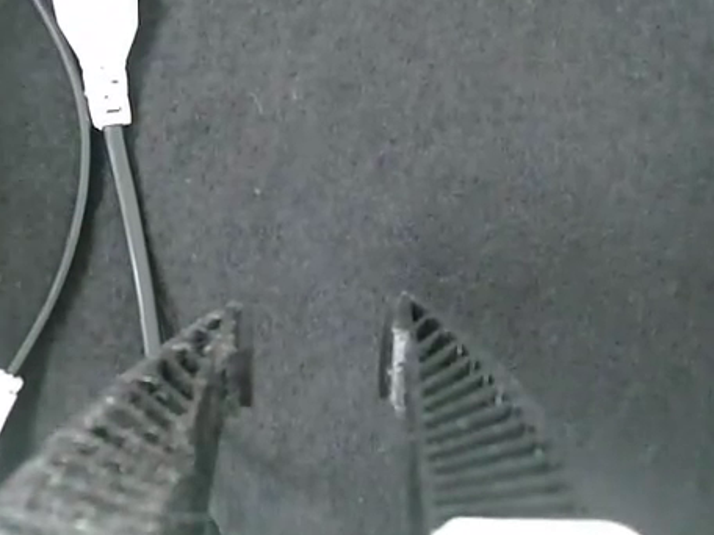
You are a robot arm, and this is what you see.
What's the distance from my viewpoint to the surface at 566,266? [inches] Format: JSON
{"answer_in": 7.1}
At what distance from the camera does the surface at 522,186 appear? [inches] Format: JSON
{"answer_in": 7.0}
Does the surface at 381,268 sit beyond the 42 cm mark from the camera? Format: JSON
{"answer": false}
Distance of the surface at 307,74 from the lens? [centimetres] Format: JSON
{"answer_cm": 17.7}
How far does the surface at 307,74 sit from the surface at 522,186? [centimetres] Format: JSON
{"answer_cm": 6.1}
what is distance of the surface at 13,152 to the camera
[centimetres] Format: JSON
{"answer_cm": 17.4}
